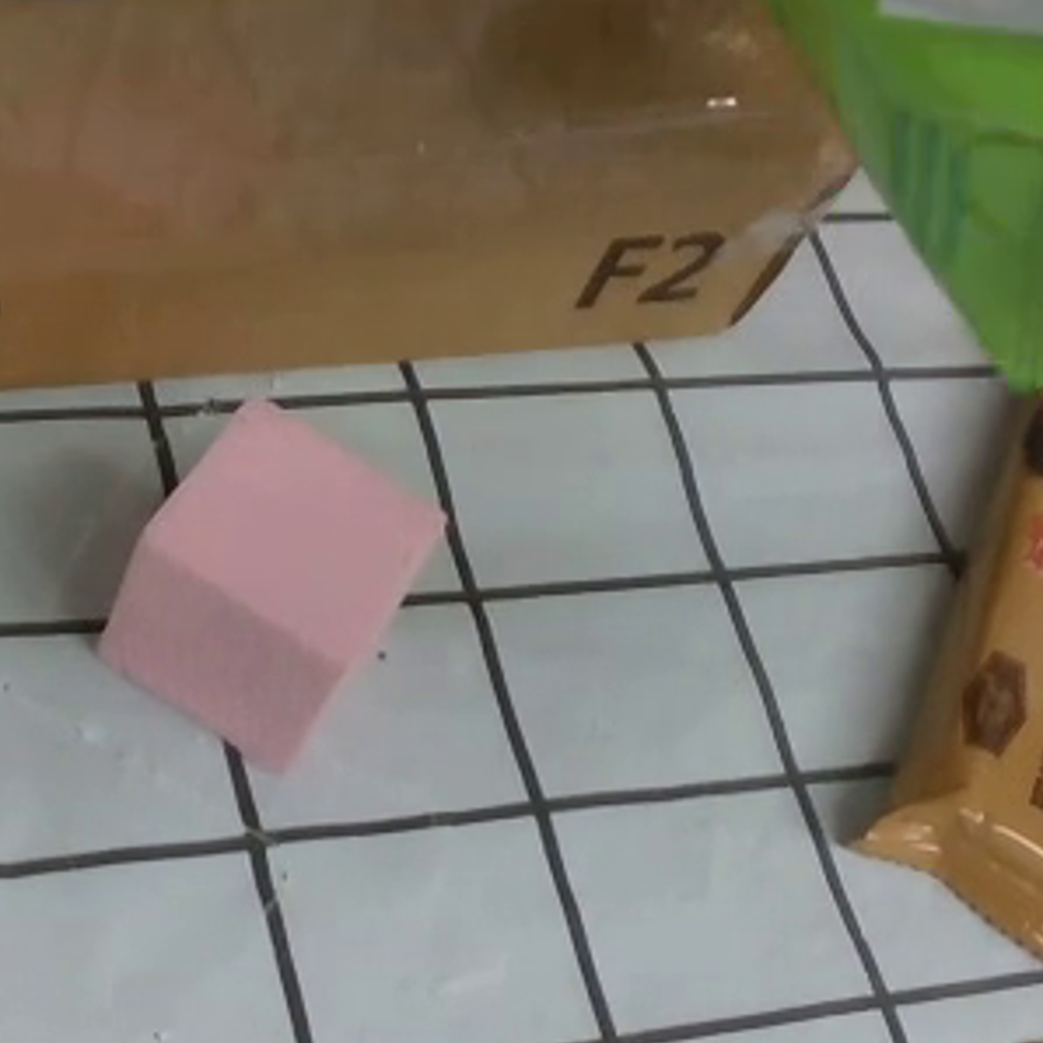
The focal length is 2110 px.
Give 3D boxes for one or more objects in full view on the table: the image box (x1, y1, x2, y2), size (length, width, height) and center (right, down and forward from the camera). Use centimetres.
1. pink cube: [102, 402, 444, 770]; [3.6, 3.5, 3.7]; [-4.0, 1.3, 32.6] cm

